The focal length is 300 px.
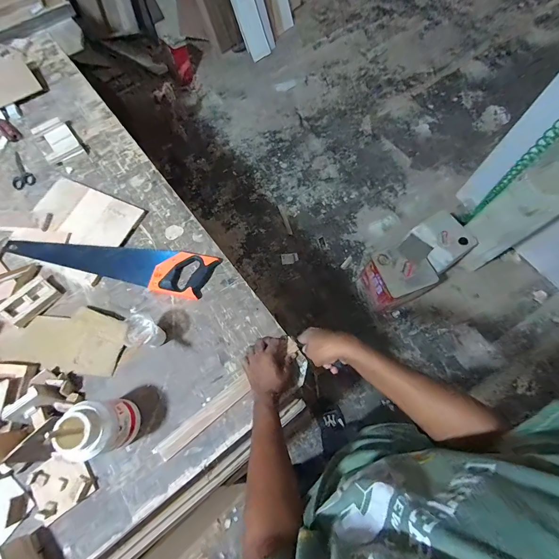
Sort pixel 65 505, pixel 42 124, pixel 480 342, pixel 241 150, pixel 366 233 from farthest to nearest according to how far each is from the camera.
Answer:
pixel 241 150, pixel 366 233, pixel 480 342, pixel 42 124, pixel 65 505

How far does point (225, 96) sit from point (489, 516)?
8.205 ft

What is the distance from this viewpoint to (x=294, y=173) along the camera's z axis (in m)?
1.92

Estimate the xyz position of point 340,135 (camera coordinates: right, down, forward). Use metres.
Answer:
(0.418, -0.983, 2.066)

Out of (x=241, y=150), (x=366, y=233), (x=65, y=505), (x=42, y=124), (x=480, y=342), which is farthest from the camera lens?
(x=241, y=150)

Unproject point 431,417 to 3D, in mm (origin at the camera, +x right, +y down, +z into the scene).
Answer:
(223, 203, 443)

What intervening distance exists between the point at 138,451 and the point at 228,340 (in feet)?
0.95

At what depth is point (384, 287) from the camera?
1400 mm

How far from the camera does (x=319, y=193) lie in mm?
1863

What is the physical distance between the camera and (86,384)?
2.198 feet

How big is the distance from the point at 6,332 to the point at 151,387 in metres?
0.38

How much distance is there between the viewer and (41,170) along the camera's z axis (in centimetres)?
89.4

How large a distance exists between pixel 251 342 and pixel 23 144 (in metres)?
0.95

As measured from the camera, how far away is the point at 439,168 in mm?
1914

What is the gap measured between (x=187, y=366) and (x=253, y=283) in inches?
38.20

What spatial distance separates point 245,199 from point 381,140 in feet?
3.42

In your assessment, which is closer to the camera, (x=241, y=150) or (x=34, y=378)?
(x=34, y=378)

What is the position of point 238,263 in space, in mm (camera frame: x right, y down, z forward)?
(-233, -92, 1702)

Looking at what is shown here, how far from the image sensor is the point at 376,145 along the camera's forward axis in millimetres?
2065

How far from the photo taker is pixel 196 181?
195.1 centimetres

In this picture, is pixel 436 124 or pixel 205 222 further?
pixel 436 124

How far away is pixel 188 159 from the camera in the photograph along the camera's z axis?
1975 mm

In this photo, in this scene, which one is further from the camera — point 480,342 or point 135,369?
point 480,342
